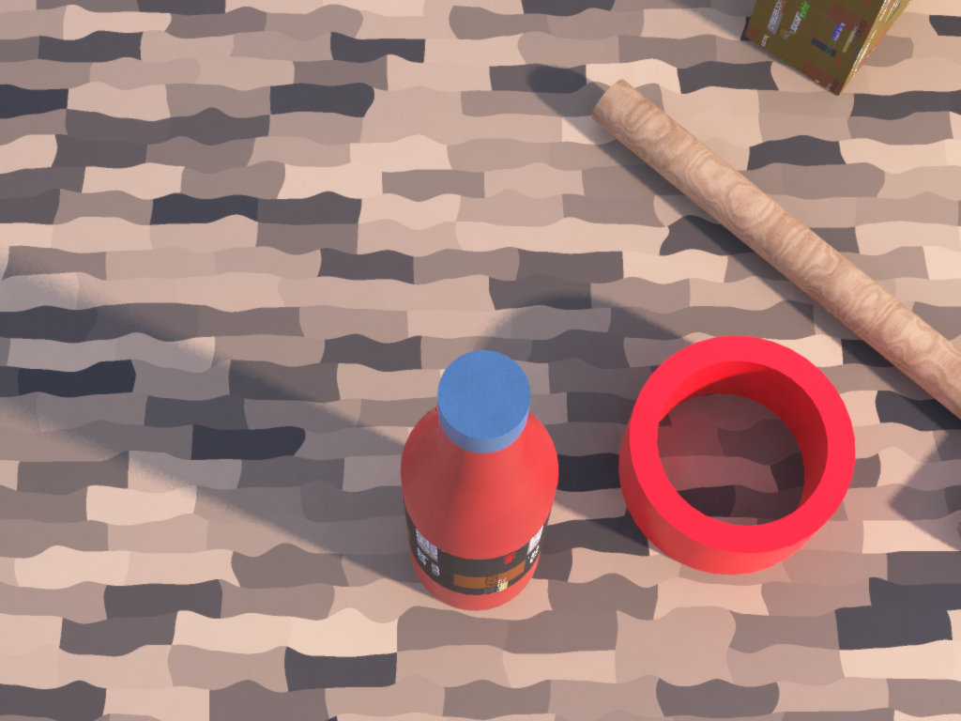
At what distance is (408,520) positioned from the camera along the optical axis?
611 millimetres

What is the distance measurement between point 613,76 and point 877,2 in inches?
5.63

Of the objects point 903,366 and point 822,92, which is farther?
point 822,92

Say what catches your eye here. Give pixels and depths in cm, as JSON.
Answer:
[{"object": "bottle", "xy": [478, 484], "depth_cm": 54.0}]

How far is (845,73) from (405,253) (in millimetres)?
239

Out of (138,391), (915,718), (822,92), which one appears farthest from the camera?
(822,92)

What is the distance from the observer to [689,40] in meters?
0.801

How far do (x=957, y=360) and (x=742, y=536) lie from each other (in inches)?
5.66

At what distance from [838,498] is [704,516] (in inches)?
2.36

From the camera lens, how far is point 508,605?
2.308 ft

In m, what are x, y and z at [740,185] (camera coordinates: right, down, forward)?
(0.127, -0.085, 0.747)

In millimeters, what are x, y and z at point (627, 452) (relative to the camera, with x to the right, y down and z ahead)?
(66, 41, 689)

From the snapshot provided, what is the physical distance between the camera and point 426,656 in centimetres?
69.5

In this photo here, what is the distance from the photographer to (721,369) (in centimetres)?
70.3

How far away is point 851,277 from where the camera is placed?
2.401 ft

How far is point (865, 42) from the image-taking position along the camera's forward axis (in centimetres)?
74.6

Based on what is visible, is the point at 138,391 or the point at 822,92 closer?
the point at 138,391

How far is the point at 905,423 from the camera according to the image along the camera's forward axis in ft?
2.411
